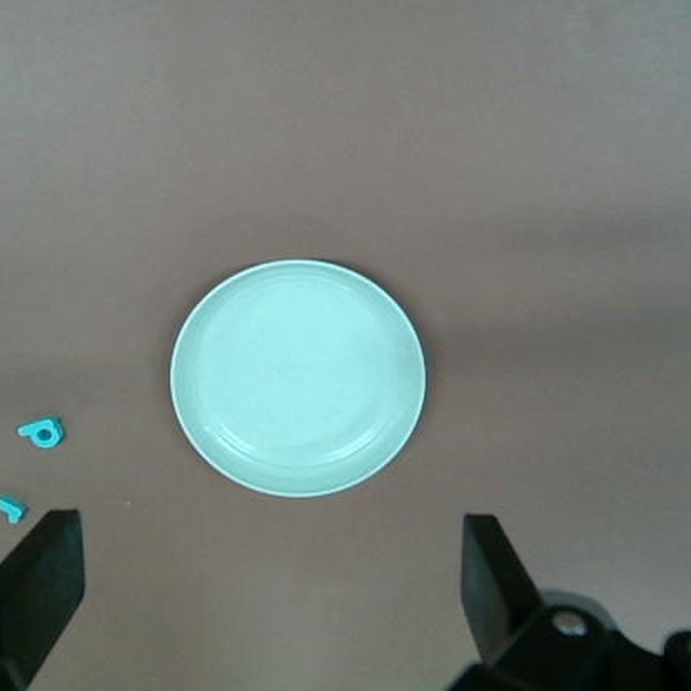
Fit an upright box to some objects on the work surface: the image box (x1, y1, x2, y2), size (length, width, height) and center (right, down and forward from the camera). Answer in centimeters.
light turquoise plate: [170, 260, 426, 497], [19.3, 19.2, 2.0], [-3.8, 2.7, 52.1] cm

